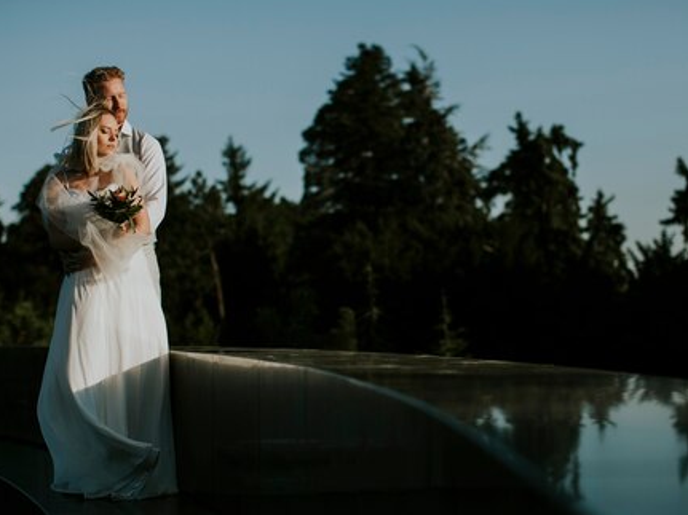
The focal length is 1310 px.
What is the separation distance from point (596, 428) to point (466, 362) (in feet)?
8.68

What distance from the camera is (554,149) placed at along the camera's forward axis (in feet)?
245

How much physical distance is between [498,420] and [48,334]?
63.5 metres

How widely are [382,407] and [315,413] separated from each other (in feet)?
2.98

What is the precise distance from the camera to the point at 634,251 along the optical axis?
2346 inches

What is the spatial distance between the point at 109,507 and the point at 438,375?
290 centimetres

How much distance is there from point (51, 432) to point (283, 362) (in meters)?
2.61

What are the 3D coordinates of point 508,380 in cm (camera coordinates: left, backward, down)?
(-52, -411, 39)

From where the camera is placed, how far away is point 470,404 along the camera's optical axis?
328cm

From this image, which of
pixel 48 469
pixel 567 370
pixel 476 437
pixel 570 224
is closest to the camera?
pixel 476 437

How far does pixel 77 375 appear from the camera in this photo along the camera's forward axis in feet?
23.5

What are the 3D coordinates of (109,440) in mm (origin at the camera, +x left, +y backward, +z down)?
(1255, -7044, 983)

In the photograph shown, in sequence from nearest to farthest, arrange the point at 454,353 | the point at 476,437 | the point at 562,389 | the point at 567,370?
the point at 476,437, the point at 562,389, the point at 567,370, the point at 454,353

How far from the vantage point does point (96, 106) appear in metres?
7.33

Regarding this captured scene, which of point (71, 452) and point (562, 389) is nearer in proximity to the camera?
point (562, 389)

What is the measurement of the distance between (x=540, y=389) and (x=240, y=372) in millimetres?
2432

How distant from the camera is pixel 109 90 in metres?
7.39

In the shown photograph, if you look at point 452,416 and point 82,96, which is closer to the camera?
point 452,416

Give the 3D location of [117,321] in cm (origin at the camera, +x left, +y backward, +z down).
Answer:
(124, -717, 35)

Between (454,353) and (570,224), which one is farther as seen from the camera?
(570,224)

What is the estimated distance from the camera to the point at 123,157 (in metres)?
7.38

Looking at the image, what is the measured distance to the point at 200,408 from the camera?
6739 mm

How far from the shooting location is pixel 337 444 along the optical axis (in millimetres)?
4270
